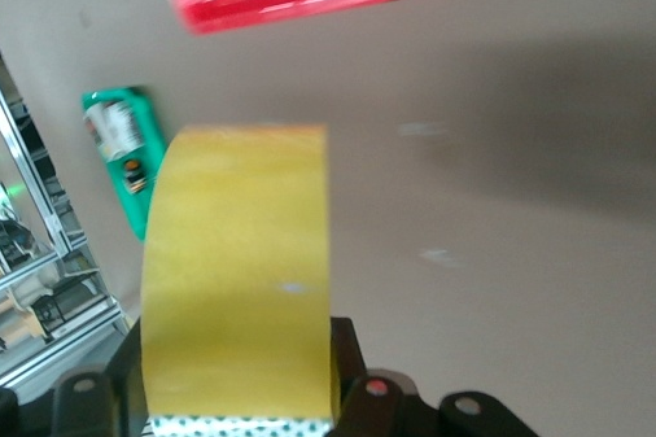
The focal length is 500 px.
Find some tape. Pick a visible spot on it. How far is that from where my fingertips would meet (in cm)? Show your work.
Where the fingertips would meet: pixel (248, 342), depth ≈ 16.4 cm
Tape: pixel (234, 293), depth ≈ 14.3 cm
Ahead = object depth - fingertip depth = 14.3 - 16.4 = -2.1 cm
Right of the fingertips ≈ -0.3 cm
Down from the fingertips ≈ -2.2 cm
Total distance = √(ahead² + right² + down²) = √((-2.1)² + (-0.3)² + (-2.2)²) = 3.1 cm
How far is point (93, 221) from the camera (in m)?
1.460
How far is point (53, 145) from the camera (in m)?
1.447
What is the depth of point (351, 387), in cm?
11.6
